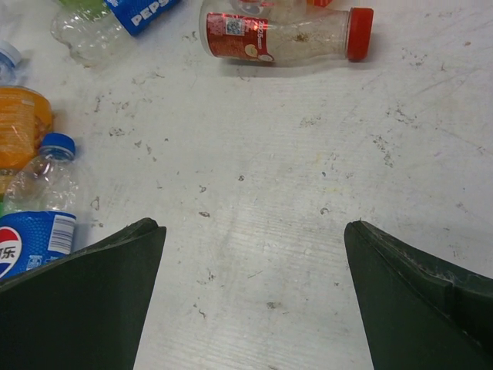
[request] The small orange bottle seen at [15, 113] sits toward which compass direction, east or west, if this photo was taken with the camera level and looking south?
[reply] East.
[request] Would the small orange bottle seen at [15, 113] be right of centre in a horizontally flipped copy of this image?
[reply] Yes.
